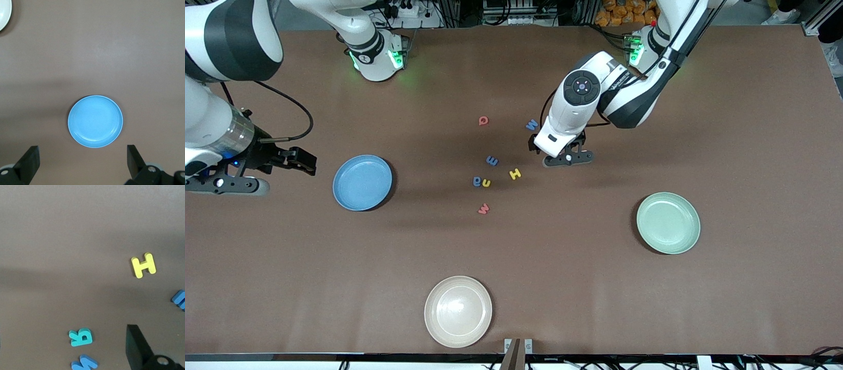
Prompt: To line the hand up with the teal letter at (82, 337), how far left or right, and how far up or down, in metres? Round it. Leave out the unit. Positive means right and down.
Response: (0.02, 0.09)

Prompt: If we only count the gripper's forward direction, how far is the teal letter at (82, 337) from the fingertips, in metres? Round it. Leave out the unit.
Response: 0.17

